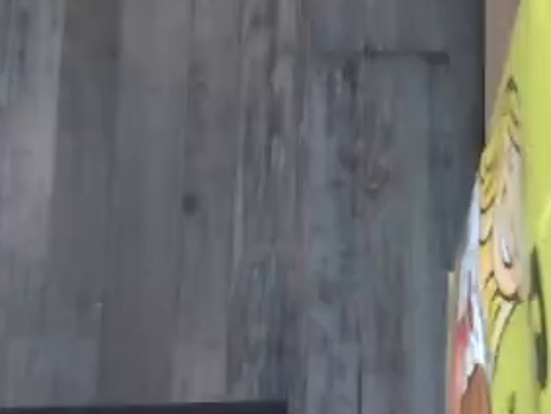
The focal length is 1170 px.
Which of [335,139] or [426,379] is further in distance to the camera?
[335,139]

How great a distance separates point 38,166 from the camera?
113.5 centimetres

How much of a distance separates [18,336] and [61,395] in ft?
0.220

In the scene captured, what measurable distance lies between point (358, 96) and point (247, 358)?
0.274 metres

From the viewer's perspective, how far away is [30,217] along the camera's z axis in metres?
1.118

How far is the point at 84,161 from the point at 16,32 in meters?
0.151

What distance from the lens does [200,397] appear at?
1.046m

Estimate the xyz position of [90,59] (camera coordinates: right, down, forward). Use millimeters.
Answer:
(-173, -139, 1170)

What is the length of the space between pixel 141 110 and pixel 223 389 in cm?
28.2

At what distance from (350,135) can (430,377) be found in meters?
0.245

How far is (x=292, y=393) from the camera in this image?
1.039 meters

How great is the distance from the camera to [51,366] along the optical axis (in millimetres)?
1068

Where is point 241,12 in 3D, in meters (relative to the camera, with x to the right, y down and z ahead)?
(-0.032, -0.188, 1.175)

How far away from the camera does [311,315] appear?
1.062 m

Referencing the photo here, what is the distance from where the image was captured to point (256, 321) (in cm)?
106.5

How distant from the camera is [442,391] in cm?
102.6

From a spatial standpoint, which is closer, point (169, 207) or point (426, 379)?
point (426, 379)

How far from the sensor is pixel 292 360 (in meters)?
1.050

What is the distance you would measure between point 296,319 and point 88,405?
0.638 ft

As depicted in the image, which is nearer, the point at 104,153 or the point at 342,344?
the point at 342,344

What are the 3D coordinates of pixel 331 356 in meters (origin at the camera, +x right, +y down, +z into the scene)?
(0.049, 0.133, 1.048)
